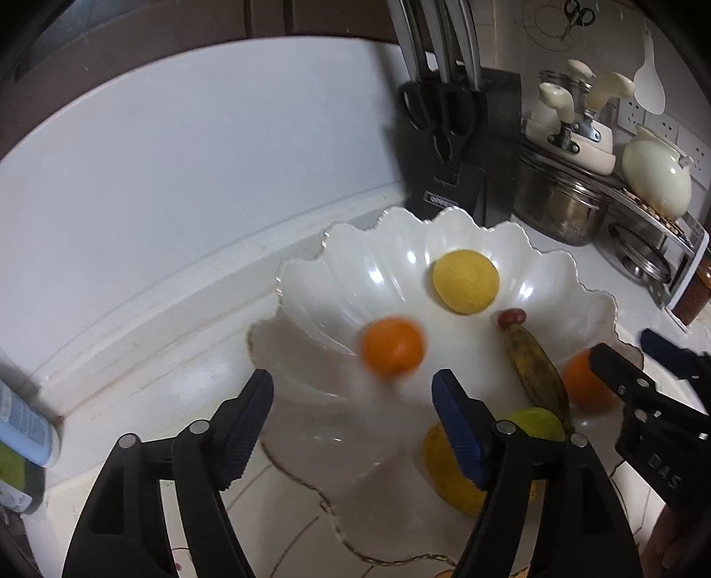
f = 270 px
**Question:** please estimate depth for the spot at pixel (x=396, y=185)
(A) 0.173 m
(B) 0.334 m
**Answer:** B

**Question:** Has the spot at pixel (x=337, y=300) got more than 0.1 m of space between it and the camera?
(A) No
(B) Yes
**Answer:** B

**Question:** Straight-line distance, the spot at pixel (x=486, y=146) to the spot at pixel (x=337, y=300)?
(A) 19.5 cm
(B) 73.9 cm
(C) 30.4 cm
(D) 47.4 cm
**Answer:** A

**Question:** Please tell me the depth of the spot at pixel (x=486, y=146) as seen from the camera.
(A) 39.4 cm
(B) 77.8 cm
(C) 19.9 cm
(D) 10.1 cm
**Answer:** C

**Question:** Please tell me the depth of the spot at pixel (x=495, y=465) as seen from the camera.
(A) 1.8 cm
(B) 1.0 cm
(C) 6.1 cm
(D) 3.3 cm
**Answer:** C

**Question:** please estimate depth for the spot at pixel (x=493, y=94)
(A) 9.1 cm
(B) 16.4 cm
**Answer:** B

